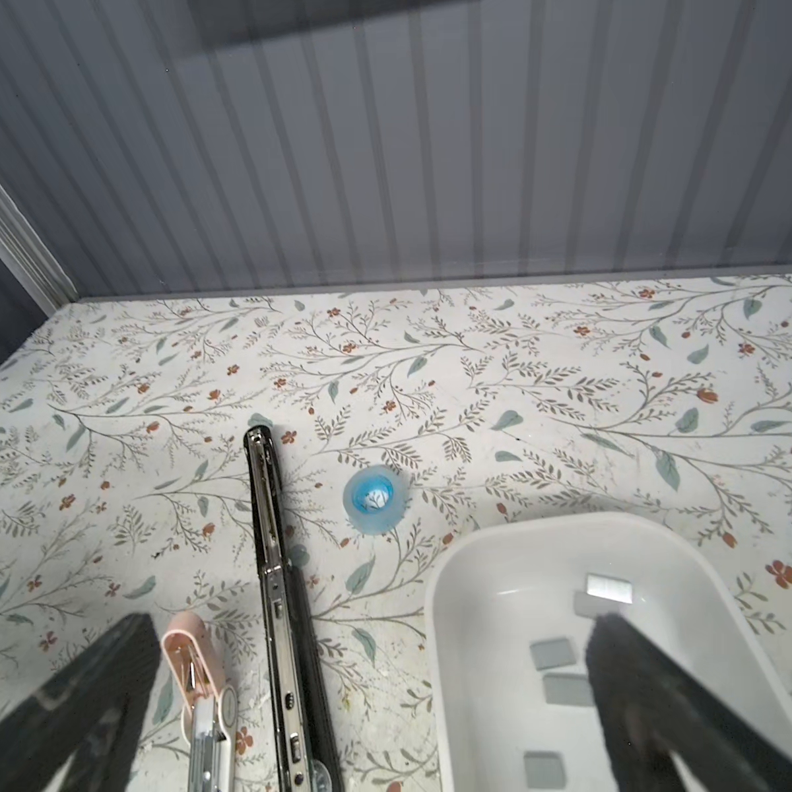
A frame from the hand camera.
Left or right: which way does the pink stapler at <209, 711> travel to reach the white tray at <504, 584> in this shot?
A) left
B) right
B)
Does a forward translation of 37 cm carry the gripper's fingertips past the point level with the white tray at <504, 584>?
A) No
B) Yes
B)
